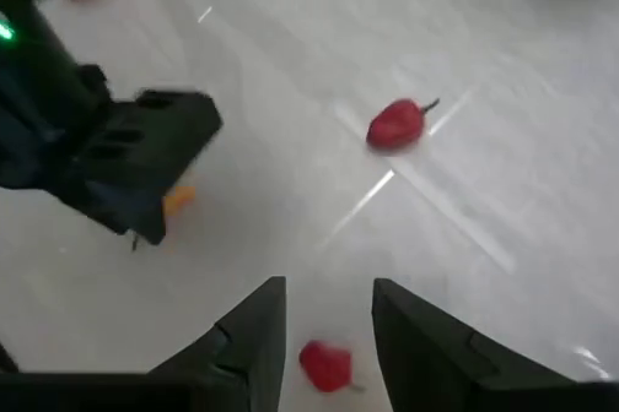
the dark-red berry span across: 0.03m
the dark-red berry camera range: 0.25m
